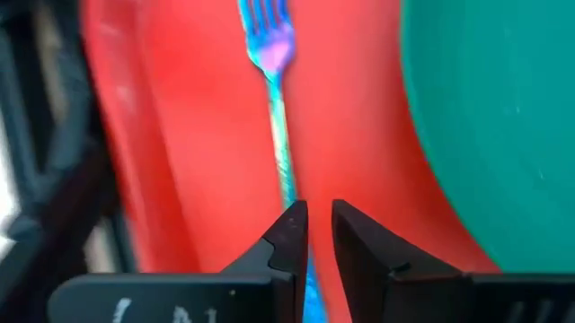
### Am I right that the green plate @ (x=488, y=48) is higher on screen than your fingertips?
yes

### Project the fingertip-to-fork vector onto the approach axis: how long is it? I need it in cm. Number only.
7.2

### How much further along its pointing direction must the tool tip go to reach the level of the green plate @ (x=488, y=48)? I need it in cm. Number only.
4.6

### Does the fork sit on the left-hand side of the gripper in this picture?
yes

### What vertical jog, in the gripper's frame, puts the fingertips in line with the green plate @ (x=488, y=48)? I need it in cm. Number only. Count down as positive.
-6.0

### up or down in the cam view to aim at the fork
up

